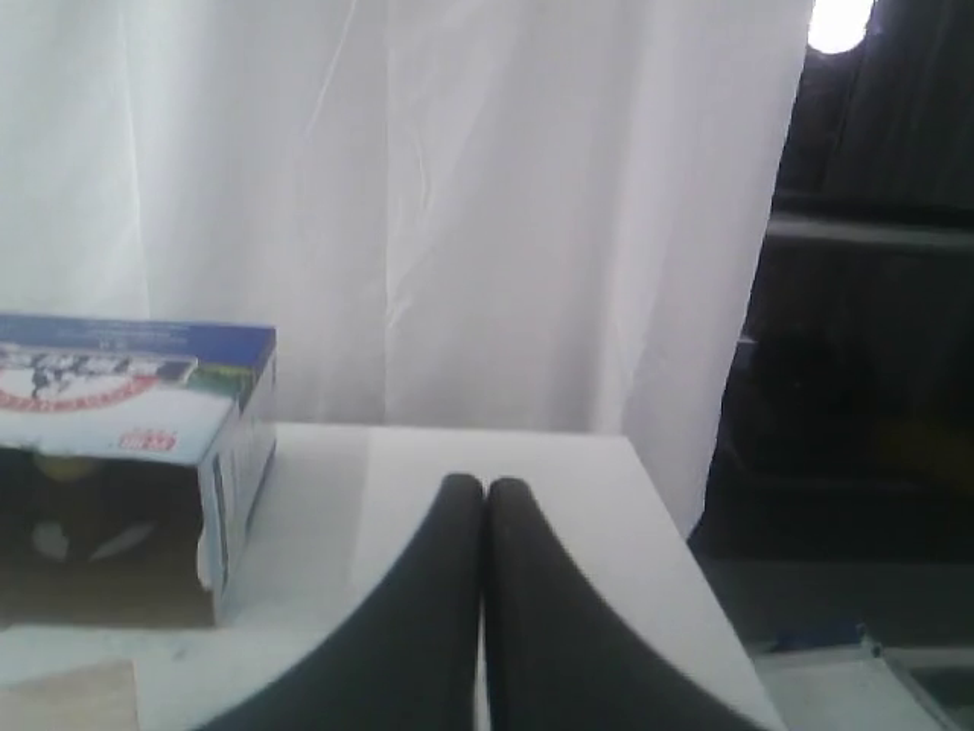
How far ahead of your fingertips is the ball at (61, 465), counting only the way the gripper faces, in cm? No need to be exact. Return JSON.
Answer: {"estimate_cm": 30}
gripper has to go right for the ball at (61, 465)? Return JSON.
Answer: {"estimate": false}
